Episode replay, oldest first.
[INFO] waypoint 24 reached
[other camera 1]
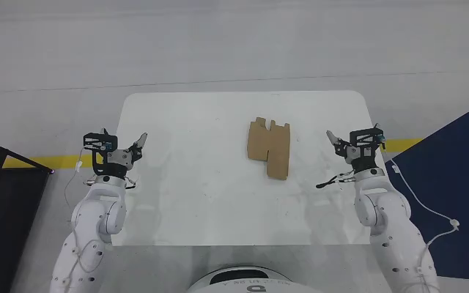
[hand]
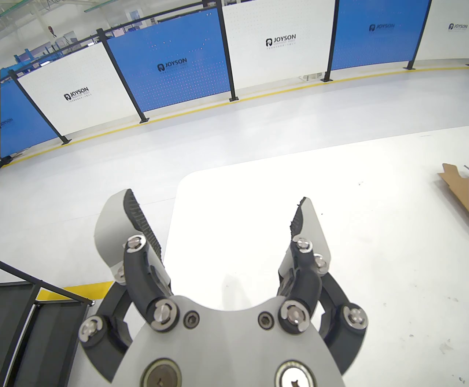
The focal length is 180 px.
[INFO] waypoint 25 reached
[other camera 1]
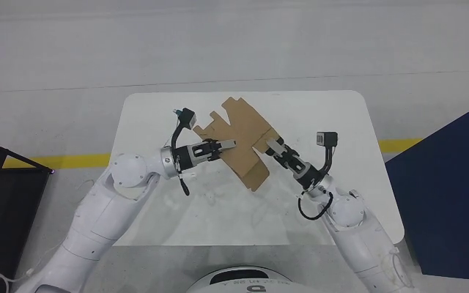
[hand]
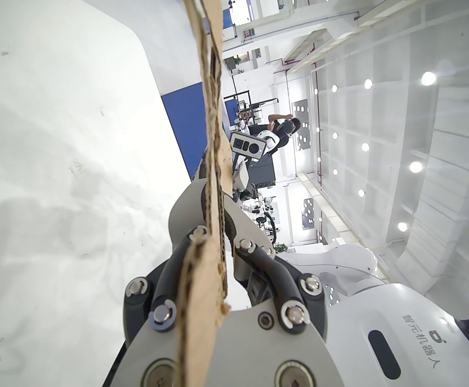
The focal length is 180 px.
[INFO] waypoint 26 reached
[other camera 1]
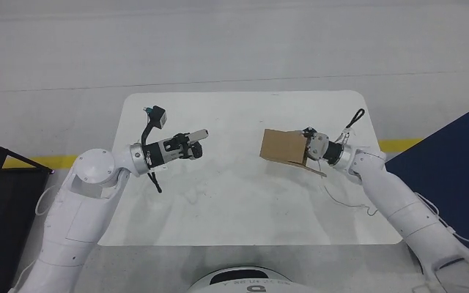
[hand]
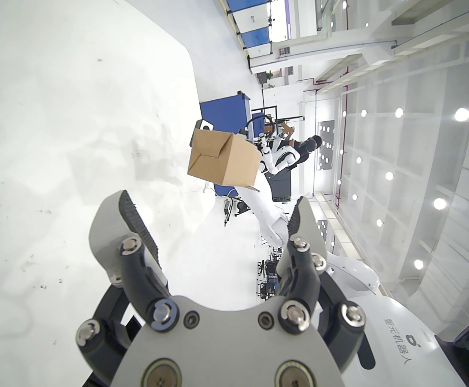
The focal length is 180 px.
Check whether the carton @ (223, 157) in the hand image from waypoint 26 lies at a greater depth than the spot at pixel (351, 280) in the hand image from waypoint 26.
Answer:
no
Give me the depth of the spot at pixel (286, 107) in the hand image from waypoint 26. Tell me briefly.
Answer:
About 23.4 ft.
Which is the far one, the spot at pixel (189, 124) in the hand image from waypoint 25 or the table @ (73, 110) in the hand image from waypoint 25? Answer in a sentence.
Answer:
I'd go with the spot at pixel (189, 124) in the hand image from waypoint 25.
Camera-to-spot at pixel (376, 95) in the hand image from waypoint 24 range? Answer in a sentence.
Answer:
The spot at pixel (376, 95) in the hand image from waypoint 24 sits about 7.1 ft away.
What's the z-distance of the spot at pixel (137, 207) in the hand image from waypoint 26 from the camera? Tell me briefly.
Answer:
1.2 ft or so.
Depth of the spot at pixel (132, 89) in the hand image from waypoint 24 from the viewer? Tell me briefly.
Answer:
Roughly 8.0 ft from the viewpoint.
